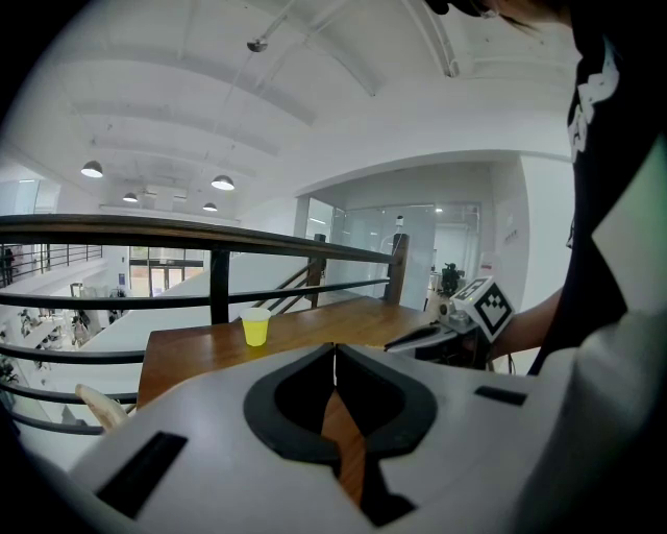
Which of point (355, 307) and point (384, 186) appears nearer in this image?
point (355, 307)

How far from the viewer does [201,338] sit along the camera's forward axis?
0.31 metres

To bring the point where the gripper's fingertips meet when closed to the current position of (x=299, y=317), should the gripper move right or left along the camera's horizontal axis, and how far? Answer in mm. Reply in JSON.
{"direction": "left", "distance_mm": 124}

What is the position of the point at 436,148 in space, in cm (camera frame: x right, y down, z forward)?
(112.0, -126.3, 127.7)

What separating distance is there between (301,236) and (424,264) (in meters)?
2.85

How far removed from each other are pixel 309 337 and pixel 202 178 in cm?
624.9

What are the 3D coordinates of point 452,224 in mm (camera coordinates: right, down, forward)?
(2681, -917, 2938)

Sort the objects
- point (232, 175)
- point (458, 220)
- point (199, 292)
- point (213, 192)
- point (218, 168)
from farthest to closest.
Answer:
1. point (213, 192)
2. point (232, 175)
3. point (218, 168)
4. point (458, 220)
5. point (199, 292)

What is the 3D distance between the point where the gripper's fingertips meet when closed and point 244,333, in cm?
39.8

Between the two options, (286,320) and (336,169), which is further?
(336,169)

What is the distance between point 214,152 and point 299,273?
13.767 ft

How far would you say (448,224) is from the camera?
3.00m

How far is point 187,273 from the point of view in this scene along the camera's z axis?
16.954 feet

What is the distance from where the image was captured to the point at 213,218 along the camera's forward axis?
5.03 meters

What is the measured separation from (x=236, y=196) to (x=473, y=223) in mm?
7501

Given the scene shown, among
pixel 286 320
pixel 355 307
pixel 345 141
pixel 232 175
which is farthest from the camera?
pixel 232 175

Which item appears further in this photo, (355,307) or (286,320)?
(355,307)

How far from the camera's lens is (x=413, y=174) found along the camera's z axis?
236.3cm

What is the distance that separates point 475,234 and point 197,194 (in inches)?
325.27

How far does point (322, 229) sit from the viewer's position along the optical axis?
440.1 cm

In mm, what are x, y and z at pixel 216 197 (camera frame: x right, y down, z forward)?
(-4318, -2566, 4865)

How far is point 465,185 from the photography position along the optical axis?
6.788 feet

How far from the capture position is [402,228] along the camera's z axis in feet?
11.47

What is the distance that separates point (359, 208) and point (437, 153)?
304.9cm

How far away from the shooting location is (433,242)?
3041 mm

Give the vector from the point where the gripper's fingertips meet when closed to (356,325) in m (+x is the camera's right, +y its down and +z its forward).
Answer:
(0.081, 0.159, 0.425)

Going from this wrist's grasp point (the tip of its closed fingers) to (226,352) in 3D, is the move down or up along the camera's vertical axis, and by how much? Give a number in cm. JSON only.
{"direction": "down", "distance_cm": 14.1}
